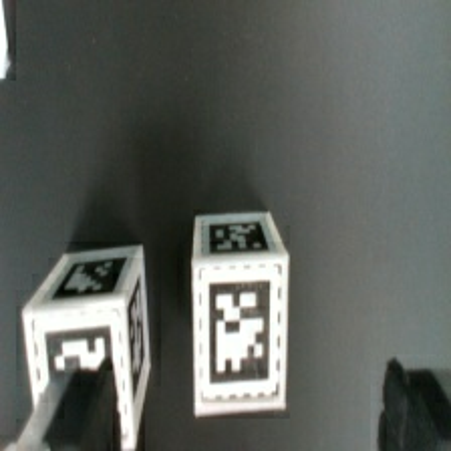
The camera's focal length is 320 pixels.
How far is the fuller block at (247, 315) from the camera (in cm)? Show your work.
Physical size ≈ 2.9 cm
Endpoints: (194, 315), (286, 315)
Size in the image = 286 - 194 = 92 px
Depth = focal length · physical size / size in the image = 320 · 2.9 / 92 = 10.1 cm
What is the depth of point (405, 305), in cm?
13.9
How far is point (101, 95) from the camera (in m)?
0.117
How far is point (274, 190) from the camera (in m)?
0.127
